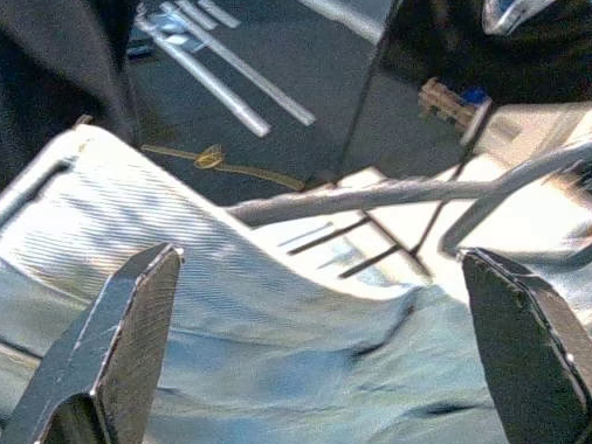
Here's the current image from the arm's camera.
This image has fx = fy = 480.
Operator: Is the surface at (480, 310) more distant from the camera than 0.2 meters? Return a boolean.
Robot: False
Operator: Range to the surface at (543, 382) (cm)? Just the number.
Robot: 7.8
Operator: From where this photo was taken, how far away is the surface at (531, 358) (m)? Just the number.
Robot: 0.082
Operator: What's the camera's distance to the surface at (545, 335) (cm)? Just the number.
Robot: 8.0
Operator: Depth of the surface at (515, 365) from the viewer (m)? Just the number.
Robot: 0.088
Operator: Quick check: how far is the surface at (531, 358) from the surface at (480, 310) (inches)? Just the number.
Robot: 0.9
